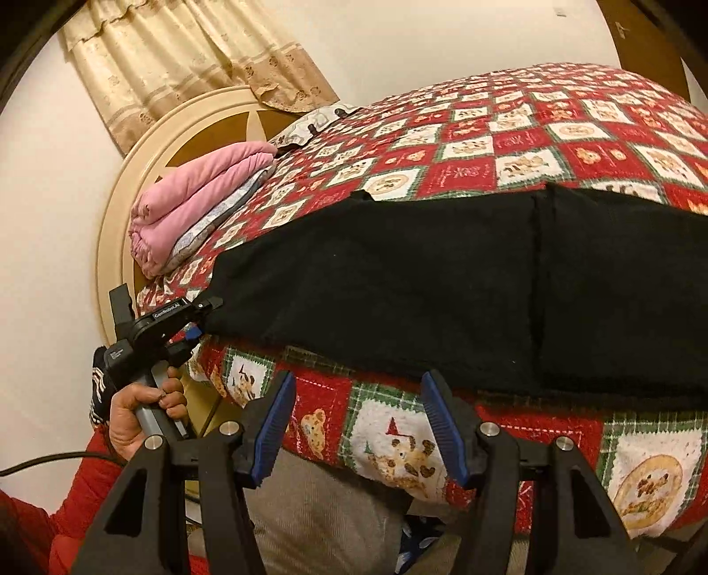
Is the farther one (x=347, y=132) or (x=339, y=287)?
(x=347, y=132)

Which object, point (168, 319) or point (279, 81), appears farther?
point (279, 81)

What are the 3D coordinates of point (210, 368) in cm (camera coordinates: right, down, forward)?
(-18.7, 8.1, 30.5)

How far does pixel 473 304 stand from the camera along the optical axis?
0.503 feet

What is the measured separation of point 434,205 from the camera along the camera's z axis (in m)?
0.209

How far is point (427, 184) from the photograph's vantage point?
276 millimetres

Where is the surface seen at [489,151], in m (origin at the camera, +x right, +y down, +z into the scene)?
(0.169, -0.197, 0.278)

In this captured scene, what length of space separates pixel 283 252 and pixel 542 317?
0.863 ft

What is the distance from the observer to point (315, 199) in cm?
39.7

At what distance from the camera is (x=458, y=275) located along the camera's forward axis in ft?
0.553

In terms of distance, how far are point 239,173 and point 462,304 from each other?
84.1cm

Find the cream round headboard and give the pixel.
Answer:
(132, 176)

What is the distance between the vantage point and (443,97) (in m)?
0.636

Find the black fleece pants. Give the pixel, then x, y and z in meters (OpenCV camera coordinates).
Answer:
[442, 283], at (0.056, -0.014, 0.173)

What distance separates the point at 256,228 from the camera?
455 mm

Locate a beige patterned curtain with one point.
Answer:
(176, 58)

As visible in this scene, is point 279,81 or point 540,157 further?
point 279,81

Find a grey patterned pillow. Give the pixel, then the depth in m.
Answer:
(221, 212), 0.693 m

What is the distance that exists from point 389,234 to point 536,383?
15.8 centimetres

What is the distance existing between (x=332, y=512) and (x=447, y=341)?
16.7cm

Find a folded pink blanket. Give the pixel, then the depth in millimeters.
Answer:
(199, 199), 649 millimeters

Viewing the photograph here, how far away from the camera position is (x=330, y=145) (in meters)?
0.688
